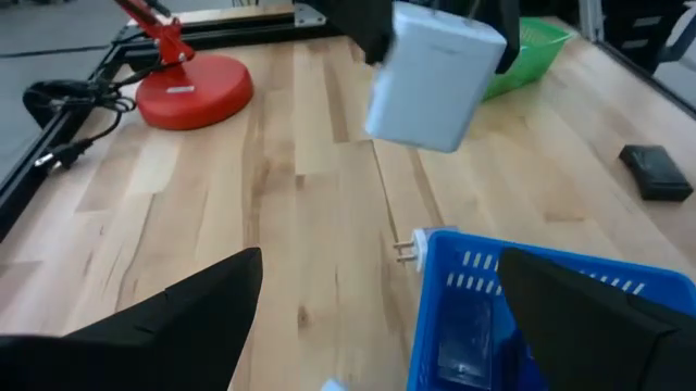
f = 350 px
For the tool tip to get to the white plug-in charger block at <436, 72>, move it 1.8 centimeters right, 5.5 centimeters up and 2.7 centimeters forward.
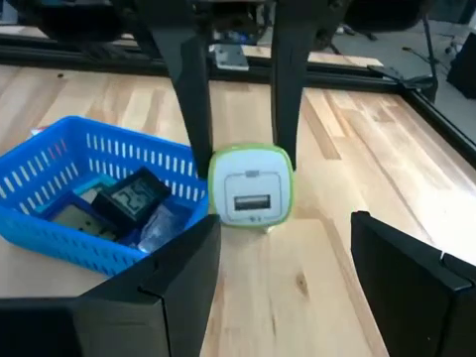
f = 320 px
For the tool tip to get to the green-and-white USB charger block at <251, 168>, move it 1.4 centimeters left, 2.0 centimeters up and 0.7 centimeters forward.
